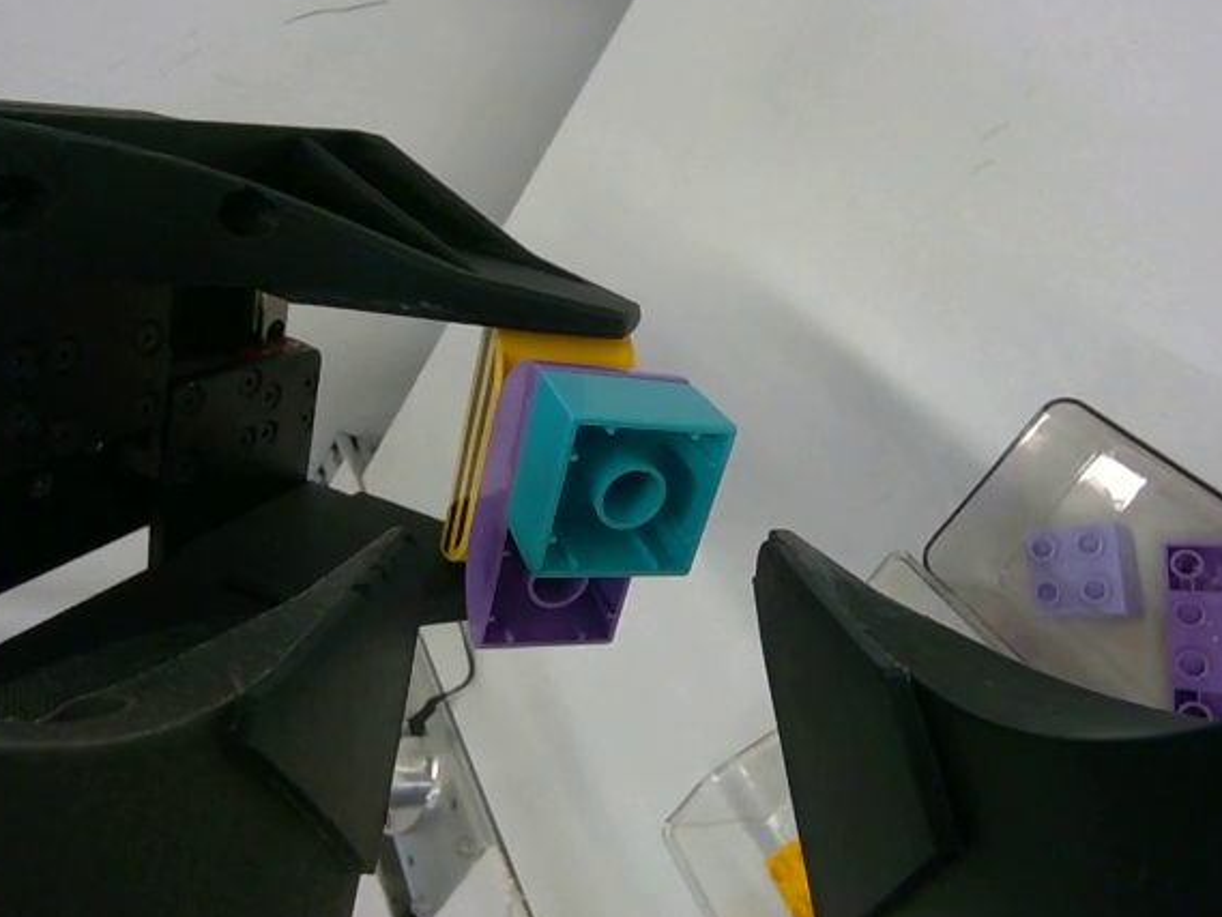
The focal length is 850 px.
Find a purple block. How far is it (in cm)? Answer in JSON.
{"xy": [1083, 568], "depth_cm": 29.7}
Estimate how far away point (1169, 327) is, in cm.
31.2
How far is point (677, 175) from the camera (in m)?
0.547
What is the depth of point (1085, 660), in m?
0.305
